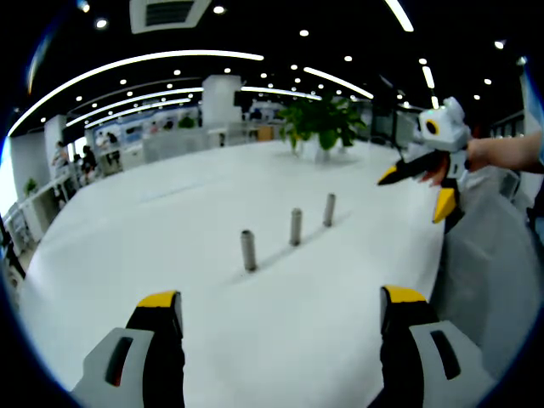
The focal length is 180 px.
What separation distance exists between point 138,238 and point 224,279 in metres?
0.20

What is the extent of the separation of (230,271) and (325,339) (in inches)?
5.57

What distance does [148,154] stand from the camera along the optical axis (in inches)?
32.92

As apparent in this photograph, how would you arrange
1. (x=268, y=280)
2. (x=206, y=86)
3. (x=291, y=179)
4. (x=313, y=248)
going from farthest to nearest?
(x=206, y=86), (x=291, y=179), (x=313, y=248), (x=268, y=280)

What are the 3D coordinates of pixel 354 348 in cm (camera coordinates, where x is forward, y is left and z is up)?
(12.3, -7.3, -13.4)

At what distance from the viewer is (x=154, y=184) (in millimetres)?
510

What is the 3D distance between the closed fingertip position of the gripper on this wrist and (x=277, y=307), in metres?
0.07

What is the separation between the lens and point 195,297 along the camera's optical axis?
0.580 ft

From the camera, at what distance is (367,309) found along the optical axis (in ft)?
0.53

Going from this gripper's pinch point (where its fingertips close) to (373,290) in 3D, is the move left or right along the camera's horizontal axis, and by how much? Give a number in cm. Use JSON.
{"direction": "right", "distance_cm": 11.5}

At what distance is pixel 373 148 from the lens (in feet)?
4.25

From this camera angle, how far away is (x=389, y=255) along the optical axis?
0.771 feet

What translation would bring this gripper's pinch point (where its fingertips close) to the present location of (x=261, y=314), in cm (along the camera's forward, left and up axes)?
(4.9, 2.0, -5.2)

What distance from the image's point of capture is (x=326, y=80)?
15.146 feet

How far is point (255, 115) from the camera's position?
500.0 centimetres

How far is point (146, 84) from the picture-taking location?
298.8 centimetres

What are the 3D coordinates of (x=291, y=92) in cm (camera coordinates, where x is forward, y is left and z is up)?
(510.1, -45.2, 385.9)

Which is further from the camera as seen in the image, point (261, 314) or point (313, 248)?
point (313, 248)

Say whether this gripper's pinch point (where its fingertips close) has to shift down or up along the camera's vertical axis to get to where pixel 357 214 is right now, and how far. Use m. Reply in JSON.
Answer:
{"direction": "up", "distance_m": 0.046}

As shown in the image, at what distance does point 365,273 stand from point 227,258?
7.50 inches

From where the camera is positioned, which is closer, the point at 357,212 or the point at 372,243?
the point at 372,243

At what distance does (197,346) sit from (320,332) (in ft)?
0.40

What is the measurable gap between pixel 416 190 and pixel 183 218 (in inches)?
27.16

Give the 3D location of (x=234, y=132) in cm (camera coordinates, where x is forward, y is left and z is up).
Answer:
(299.3, 78.2, 137.6)

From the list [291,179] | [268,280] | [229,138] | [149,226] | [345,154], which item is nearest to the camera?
[268,280]

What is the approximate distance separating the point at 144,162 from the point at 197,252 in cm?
95.1

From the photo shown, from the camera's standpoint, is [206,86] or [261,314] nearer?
[261,314]
